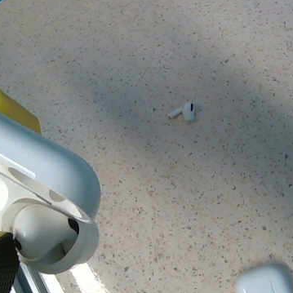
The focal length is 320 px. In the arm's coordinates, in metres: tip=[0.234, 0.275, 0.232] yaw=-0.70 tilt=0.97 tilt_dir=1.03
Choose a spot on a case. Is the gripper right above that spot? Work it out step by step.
Case: pixel (10, 184)
Where the gripper would land: (225, 281)
Gap right in the image ≈ -0.052 m
Gap up in the image ≈ 0.020 m
Image right, in the arm's axes = (cos(yaw), sin(yaw)) = (cos(-0.70), sin(-0.70)) = (0.765, -0.644)
Image up, in the arm's axes = (-sin(yaw), cos(yaw)) = (0.644, 0.765)
Move = gap right * image right + gap up * image up = -0.052 * (0.765, -0.644) + 0.020 * (0.644, 0.765) = (-0.027, 0.049) m
New position = tip + move = (0.234, 0.275) + (-0.027, 0.049) = (0.207, 0.324) m
Length of the move = sqrt((-0.027)^2 + 0.049^2) = 0.056 m
Lined up (within 0.02 m)? 0.056 >= 0.02, so no
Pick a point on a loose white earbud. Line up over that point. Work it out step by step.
Loose white earbud: pixel (183, 110)
Where the gripper would land: (225, 281)
Gap right in the image ≈ -0.031 m
Gap up in the image ≈ 0.173 m
Image right, in the arm's axes = (cos(yaw), sin(yaw)) = (cos(-0.70), sin(-0.70)) = (0.765, -0.644)
Image up, in the arm's axes = (-sin(yaw), cos(yaw)) = (0.644, 0.765)
Move = gap right * image right + gap up * image up = -0.031 * (0.765, -0.644) + 0.173 * (0.644, 0.765) = (0.088, 0.152) m
New position = tip + move = (0.234, 0.275) + (0.088, 0.152) = (0.322, 0.427) m
Length of the move = sqrt(0.088^2 + 0.152^2) = 0.176 m
Lined up before moving (within 0.02 m)? 0.176 >= 0.02, so no
